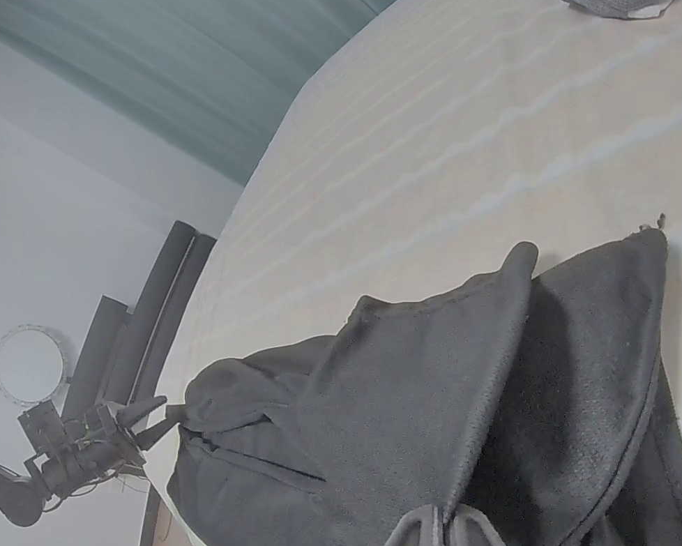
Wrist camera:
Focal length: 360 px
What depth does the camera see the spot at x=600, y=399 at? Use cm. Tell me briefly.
The estimated depth of the spot at x=600, y=399 from the camera is 9.4 cm.

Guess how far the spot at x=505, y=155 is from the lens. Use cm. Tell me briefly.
Along the camera's viewing axis, the spot at x=505, y=155 is 22.9 cm out.

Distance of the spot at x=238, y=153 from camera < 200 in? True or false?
true

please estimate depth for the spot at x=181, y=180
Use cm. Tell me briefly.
The camera is separated from the spot at x=181, y=180 by 246.9 cm.

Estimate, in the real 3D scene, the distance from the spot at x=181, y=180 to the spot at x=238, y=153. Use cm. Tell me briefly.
The distance separating the spot at x=181, y=180 and the spot at x=238, y=153 is roughly 42.4 cm.

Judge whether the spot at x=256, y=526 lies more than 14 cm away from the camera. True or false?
true

